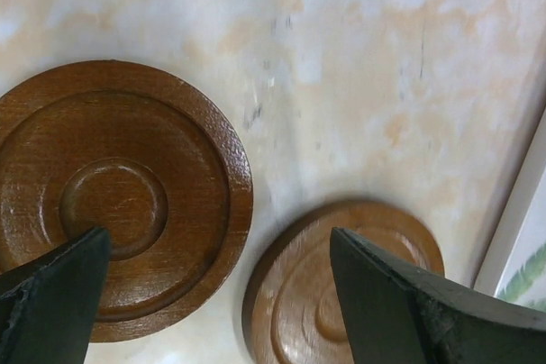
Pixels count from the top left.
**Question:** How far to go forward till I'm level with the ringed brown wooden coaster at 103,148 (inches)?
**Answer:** ~0.8 inches

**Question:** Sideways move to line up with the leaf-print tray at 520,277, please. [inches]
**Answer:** right 7.1 inches

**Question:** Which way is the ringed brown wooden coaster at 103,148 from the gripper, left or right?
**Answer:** left

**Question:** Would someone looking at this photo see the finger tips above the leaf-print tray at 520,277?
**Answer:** yes

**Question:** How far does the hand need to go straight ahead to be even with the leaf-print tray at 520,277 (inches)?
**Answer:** ~1.0 inches

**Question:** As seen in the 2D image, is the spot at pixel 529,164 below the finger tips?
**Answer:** no

